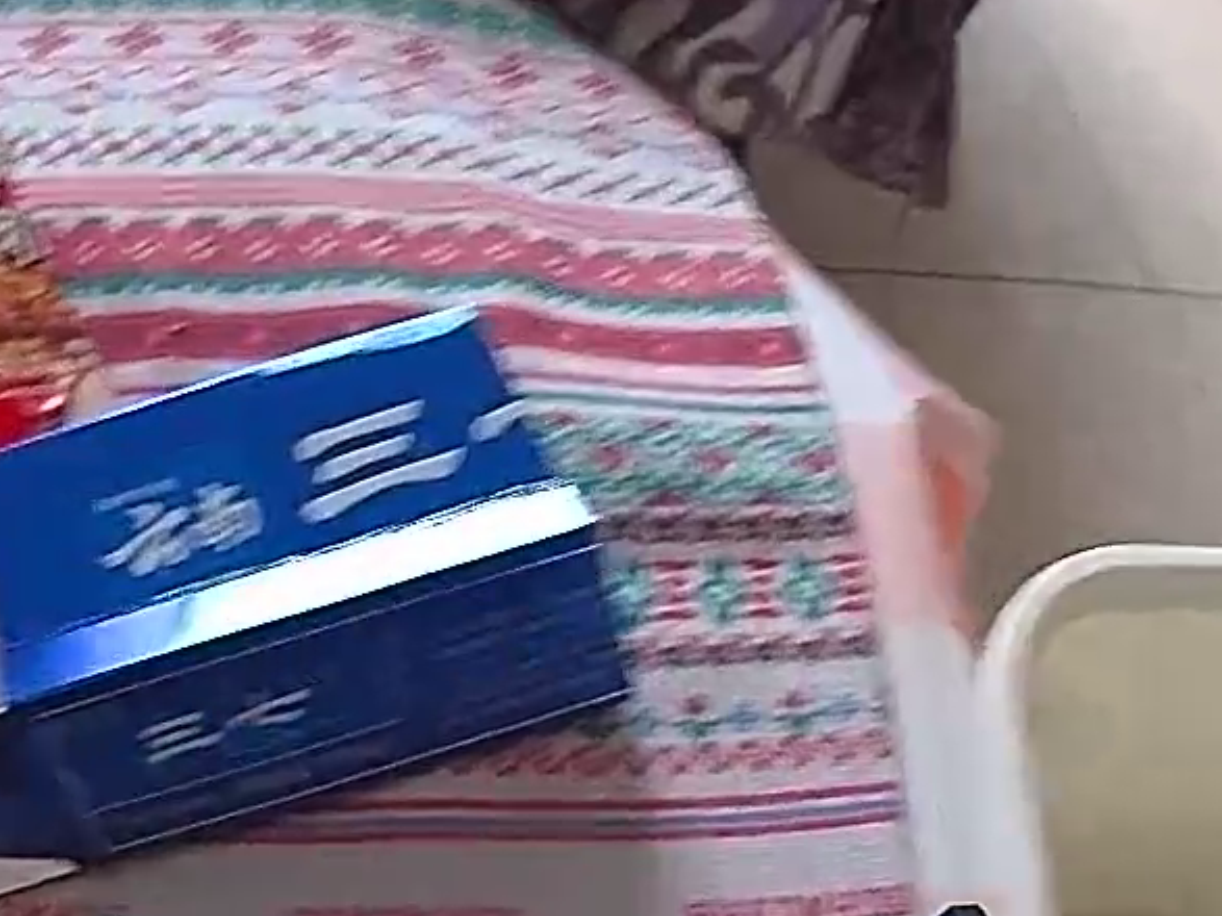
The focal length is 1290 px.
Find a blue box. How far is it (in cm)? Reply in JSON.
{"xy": [302, 575], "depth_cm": 21.2}
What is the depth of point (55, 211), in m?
0.295
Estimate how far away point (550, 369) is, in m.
0.279
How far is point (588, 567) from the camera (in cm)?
21.9
